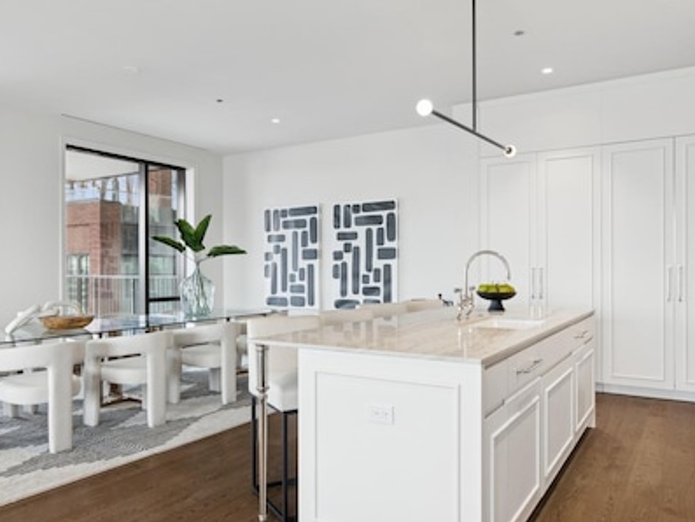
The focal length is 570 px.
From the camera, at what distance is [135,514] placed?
8.45 feet

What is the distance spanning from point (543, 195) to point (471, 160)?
1153 millimetres

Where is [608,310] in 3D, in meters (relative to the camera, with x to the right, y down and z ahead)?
(2.23, 0.43, 4.92)

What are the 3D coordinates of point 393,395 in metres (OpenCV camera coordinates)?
(0.16, 0.46, 1.94)

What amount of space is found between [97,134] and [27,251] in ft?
5.06

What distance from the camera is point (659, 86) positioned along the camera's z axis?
4.76 metres

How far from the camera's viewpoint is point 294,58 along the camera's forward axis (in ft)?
14.6

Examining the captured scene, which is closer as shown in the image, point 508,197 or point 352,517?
point 352,517

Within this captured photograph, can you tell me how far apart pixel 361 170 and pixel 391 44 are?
276 cm

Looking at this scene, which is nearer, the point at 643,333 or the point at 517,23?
the point at 517,23

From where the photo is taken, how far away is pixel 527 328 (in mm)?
2650

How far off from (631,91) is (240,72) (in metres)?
3.24

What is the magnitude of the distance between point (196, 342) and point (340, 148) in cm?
331

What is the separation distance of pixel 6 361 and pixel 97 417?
34.4 inches

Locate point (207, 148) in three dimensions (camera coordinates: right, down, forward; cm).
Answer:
(-186, -149, 768)

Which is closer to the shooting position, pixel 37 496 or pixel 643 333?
pixel 37 496

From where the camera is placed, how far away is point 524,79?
16.2 ft

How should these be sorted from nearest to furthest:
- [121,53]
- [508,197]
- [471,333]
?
[471,333] < [121,53] < [508,197]

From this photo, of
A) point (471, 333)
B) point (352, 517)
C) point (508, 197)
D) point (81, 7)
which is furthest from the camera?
point (508, 197)

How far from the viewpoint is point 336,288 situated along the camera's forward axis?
7.02 m

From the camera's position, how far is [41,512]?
8.50ft

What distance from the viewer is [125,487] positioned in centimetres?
288

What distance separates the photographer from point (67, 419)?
3.46 m
